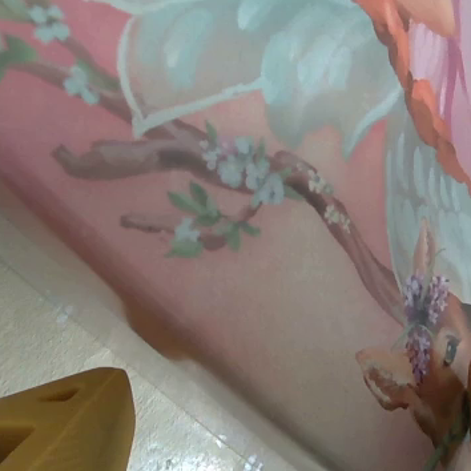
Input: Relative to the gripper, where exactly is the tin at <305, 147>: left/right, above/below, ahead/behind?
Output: To bring the fingertips to the tin at <305, 147>, the gripper must move 0.002 m to the right, 0.048 m up and 0.005 m back.
